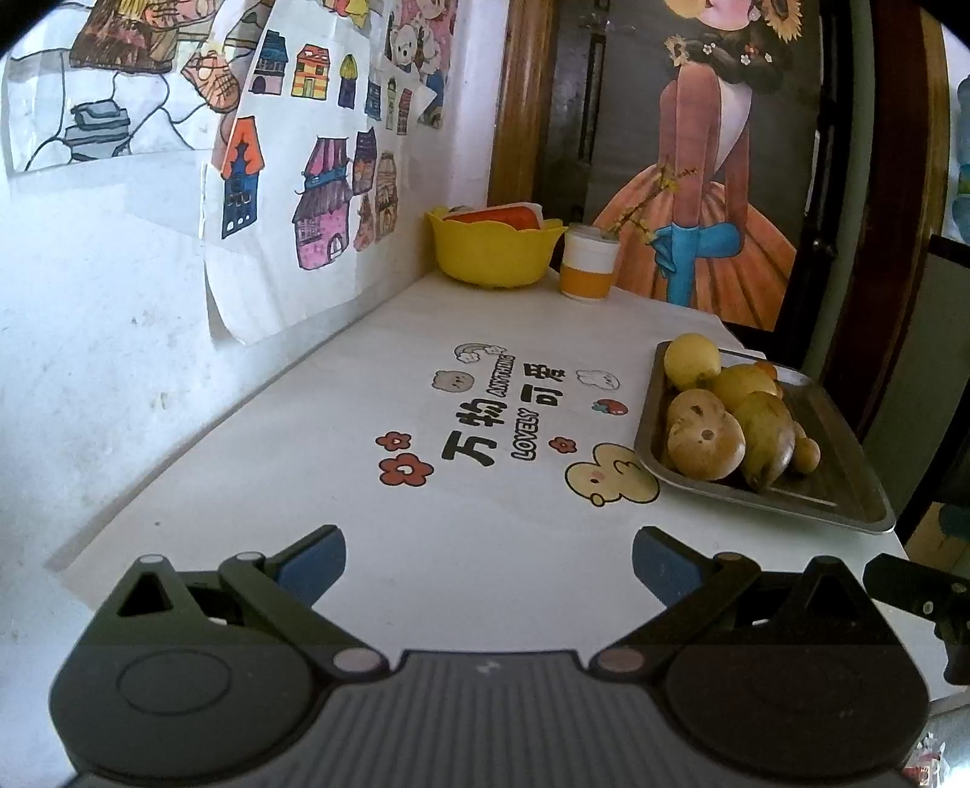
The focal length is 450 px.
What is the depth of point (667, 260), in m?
0.946
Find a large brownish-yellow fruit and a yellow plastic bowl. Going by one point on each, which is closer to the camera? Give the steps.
Large brownish-yellow fruit: pixel (692, 359), depth ≈ 36.4 cm
Yellow plastic bowl: pixel (483, 253), depth ≈ 56.4 cm
Compare the depths: 36.4 < 56.4
Answer: large brownish-yellow fruit
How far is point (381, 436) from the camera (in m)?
0.274
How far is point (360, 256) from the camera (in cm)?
39.9
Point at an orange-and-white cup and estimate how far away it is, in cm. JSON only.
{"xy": [591, 253], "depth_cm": 58.9}
